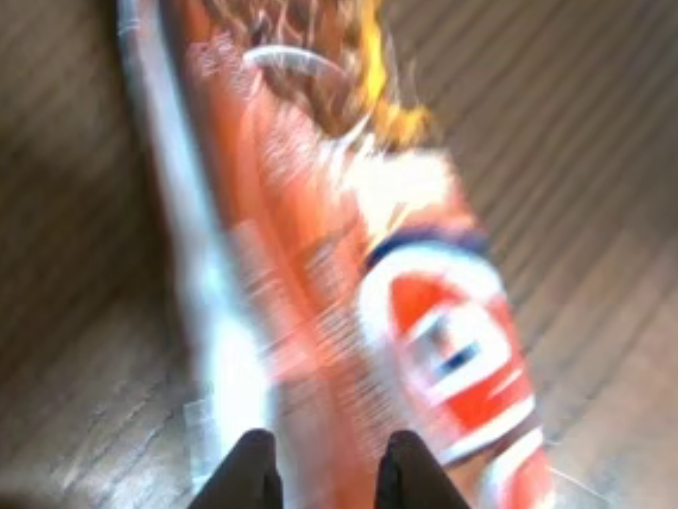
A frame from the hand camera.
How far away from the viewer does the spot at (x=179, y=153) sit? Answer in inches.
~4.9 inches
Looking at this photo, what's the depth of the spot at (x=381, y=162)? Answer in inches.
~5.0 inches
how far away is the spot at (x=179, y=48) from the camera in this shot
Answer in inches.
~4.8 inches
